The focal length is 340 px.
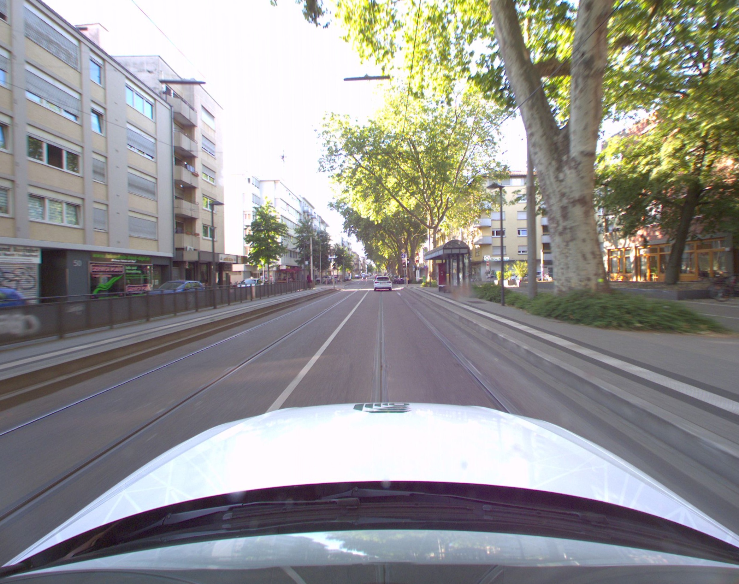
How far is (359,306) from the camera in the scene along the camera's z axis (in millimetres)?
16693

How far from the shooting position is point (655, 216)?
19267 millimetres

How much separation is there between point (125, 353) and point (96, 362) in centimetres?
67

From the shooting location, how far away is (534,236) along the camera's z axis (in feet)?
36.8

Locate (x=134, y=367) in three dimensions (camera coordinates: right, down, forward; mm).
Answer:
(-4118, 1293, 6221)

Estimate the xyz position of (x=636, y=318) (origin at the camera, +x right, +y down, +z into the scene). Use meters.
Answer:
(5.76, 0.56, 7.27)

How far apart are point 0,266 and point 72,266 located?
349 centimetres

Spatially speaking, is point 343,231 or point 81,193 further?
point 343,231

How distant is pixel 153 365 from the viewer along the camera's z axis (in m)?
6.42

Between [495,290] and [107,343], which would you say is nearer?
[107,343]

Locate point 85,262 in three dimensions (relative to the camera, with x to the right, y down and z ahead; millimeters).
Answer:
(-15656, -1669, 19254)

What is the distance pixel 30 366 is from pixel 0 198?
15571 millimetres

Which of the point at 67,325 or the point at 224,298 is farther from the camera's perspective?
the point at 224,298

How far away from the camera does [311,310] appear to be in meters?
15.8

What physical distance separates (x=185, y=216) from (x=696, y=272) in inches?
1533

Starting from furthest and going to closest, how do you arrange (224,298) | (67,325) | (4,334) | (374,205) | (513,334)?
(374,205), (224,298), (67,325), (4,334), (513,334)

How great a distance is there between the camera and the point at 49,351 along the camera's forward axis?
6.40m

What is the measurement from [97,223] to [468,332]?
22.0 meters

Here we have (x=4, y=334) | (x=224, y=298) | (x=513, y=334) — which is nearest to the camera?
(x=513, y=334)

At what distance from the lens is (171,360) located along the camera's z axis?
677cm

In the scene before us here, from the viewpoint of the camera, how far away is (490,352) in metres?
6.48

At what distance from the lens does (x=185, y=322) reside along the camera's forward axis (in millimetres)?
9915

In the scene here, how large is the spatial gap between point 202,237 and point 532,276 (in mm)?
28931
